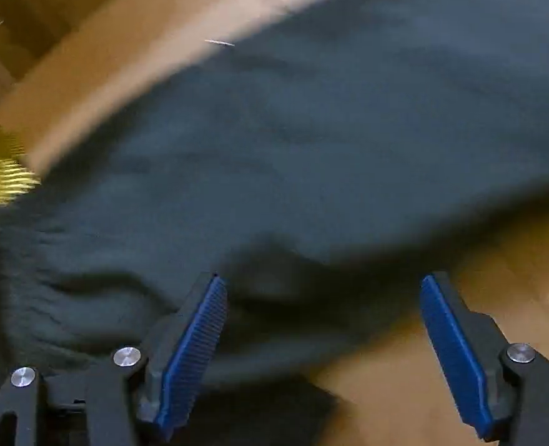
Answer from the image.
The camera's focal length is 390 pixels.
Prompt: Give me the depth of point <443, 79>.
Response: 19 centimetres

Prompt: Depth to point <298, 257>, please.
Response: 16 centimetres

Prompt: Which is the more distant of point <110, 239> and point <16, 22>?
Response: point <16, 22>

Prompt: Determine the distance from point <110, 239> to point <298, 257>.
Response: 11 centimetres

